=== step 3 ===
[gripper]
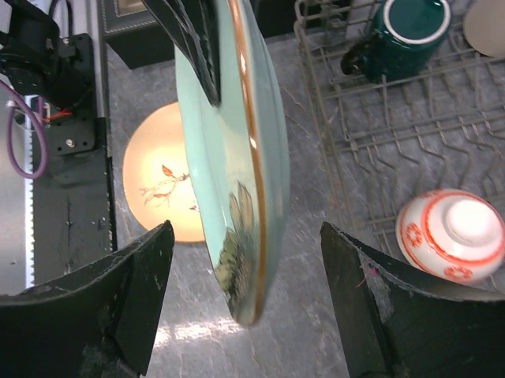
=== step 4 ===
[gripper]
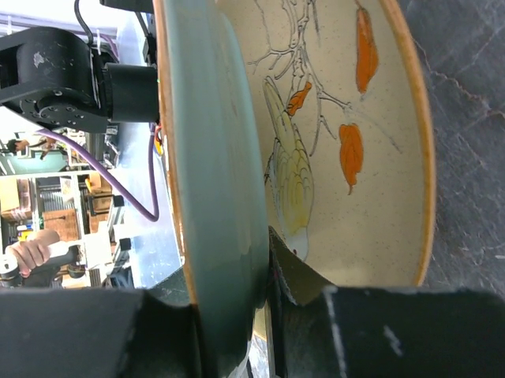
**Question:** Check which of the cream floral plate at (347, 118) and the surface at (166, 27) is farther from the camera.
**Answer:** The cream floral plate at (347, 118) sits farther back.

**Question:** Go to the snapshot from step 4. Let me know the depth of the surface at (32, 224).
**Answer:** Close to 128.0 inches.

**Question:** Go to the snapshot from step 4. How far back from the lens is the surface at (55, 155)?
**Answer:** Maybe 143.6 inches.

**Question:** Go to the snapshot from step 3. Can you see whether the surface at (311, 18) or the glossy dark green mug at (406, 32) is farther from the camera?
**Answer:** The surface at (311, 18) is more distant.

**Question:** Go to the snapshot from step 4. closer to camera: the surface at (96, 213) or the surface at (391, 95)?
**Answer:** That would be the surface at (391, 95).

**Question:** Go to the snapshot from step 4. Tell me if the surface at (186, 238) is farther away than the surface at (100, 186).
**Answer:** no

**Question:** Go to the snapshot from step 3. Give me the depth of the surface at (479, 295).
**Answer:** It's 2.6 inches away.

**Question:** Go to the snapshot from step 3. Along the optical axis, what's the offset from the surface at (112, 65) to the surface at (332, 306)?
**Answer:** Just about -4.1 inches.

